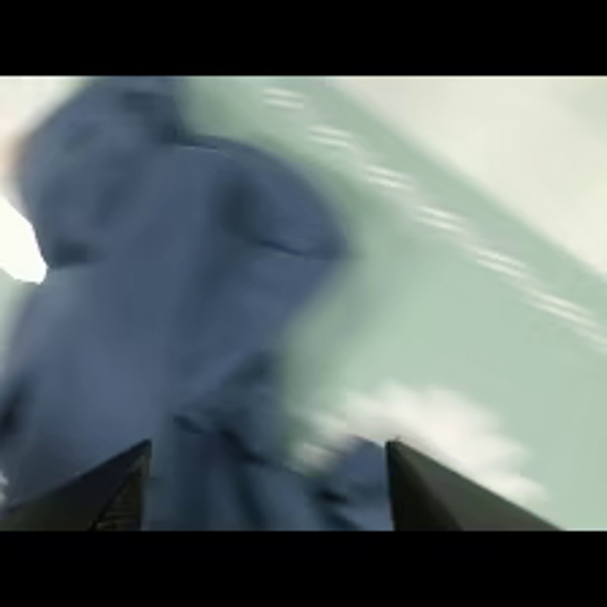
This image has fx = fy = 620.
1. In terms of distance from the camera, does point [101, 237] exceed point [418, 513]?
yes
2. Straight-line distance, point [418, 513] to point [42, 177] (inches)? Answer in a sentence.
Measured in 3D, the distance from point [418, 513] to point [42, 177] is 11.8 inches.
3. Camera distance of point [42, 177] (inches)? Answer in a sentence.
Point [42, 177] sits 14.5 inches from the camera.
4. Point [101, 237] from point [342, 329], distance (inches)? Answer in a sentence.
The 3D distance between point [101, 237] and point [342, 329] comes to 5.6 inches.
